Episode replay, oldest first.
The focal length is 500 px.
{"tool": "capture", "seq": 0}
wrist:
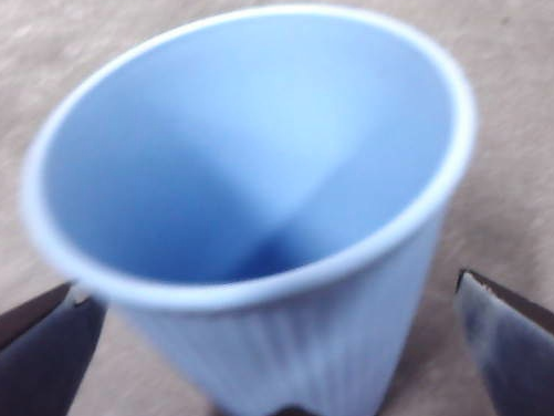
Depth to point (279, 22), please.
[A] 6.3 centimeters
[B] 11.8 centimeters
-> B
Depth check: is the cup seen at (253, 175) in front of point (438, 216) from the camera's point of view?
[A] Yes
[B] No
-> B
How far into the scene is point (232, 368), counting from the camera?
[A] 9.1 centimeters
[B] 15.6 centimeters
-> A
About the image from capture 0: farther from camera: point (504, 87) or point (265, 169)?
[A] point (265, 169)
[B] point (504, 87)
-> B
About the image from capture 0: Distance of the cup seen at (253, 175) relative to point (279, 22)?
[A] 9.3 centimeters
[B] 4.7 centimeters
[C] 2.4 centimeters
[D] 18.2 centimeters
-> B
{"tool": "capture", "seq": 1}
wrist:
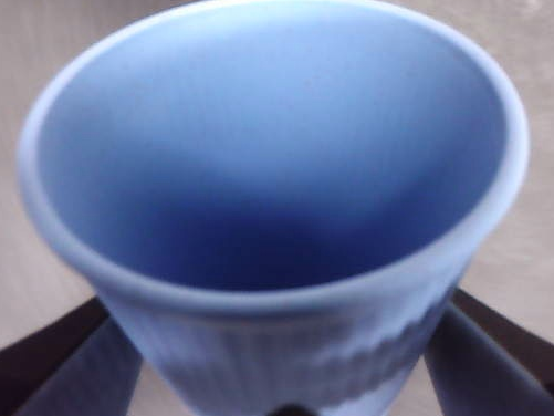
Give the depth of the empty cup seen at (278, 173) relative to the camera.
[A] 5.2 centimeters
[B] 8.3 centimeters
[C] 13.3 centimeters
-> C
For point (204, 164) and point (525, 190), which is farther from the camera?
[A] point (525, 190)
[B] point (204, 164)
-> A
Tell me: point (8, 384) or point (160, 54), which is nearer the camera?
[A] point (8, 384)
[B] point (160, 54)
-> A
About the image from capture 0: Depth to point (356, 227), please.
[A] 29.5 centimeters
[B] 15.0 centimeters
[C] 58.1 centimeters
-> B
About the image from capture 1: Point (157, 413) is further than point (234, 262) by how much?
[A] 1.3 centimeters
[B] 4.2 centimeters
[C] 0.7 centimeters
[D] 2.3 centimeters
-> B
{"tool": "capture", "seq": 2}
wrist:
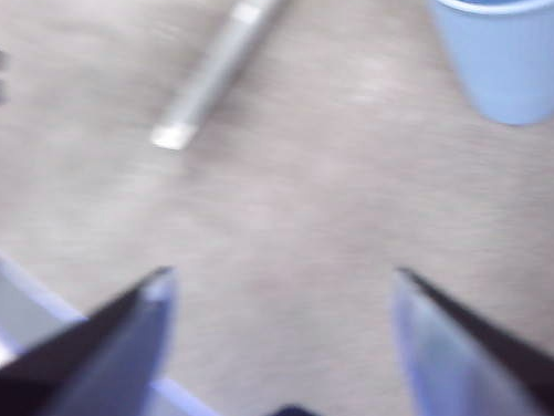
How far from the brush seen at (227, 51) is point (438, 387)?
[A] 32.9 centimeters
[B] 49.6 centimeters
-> A
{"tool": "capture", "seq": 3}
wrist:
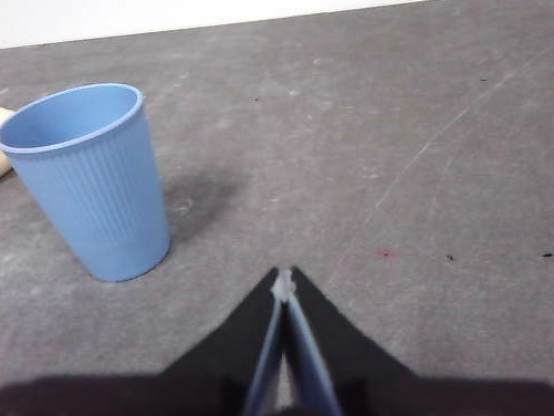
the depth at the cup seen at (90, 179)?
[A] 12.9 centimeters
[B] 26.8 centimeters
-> B
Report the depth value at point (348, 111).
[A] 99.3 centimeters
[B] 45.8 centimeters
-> B
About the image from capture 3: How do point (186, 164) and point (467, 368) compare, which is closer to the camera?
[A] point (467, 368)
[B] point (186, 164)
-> A
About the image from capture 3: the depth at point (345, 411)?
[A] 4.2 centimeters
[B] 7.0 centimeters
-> B
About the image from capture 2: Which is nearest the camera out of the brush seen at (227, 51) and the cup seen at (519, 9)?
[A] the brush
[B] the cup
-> B
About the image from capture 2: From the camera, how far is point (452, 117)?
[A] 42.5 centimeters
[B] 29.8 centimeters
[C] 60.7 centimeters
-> B
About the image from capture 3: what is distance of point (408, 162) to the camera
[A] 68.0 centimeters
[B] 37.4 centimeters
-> B
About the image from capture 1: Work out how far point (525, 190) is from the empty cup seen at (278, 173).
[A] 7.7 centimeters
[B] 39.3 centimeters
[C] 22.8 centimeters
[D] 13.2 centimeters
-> C
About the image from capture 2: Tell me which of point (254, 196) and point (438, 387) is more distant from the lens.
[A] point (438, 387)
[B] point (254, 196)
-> B
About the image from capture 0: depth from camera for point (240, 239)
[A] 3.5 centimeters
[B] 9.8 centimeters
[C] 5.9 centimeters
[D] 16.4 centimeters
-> D
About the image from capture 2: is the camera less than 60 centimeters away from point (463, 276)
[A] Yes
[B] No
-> A
